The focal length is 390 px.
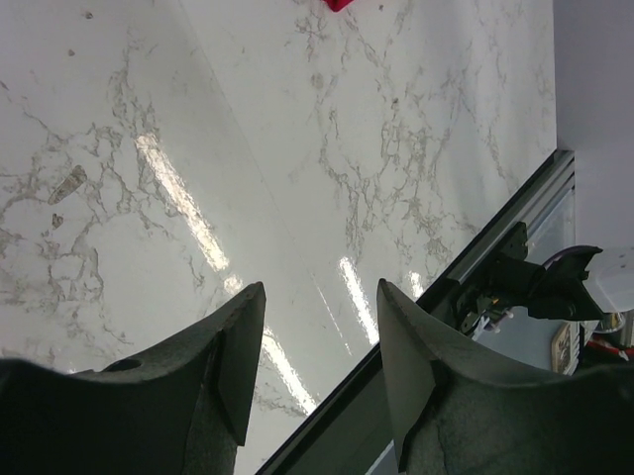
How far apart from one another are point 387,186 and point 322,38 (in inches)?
6.00

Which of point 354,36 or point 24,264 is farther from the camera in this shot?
point 354,36

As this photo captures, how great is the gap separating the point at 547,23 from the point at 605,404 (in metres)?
0.656

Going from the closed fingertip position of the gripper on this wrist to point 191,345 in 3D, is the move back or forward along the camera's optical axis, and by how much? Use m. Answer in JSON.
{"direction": "back", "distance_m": 0.066}

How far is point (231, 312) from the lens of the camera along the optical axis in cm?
10.9

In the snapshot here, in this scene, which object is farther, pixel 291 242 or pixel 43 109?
pixel 291 242

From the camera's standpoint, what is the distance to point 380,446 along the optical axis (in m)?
0.483

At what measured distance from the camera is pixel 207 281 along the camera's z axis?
288 mm

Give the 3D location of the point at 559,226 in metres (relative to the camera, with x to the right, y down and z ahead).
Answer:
(0.439, -0.024, 0.715)

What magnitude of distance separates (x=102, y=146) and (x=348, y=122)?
0.646ft

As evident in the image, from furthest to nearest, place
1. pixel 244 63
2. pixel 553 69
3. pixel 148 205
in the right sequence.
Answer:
pixel 553 69, pixel 244 63, pixel 148 205

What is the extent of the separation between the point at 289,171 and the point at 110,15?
153 millimetres

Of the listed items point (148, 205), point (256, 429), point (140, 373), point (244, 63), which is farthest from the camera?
point (256, 429)

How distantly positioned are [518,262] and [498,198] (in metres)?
0.095

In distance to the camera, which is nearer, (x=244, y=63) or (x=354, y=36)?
(x=244, y=63)

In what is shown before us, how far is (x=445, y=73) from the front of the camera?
0.414 meters

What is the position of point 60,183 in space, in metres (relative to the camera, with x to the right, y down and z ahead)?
(-0.148, -0.031, 0.217)

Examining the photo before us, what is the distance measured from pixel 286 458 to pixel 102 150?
32.8cm

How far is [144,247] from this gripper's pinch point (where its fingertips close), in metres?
0.156

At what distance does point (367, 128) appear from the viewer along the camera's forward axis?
358 mm

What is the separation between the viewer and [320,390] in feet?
1.296

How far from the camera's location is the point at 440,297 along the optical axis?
0.507 m

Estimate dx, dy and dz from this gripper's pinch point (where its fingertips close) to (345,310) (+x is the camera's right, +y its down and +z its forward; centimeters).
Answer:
(2.4, 5.3, 24.3)

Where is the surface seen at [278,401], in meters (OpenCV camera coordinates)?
(-0.041, 0.152, 0.361)

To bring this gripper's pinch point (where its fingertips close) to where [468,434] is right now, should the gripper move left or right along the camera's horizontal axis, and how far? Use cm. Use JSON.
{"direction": "right", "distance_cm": 2.4}

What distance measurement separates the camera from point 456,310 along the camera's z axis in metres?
0.523

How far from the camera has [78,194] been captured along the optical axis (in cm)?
22.3
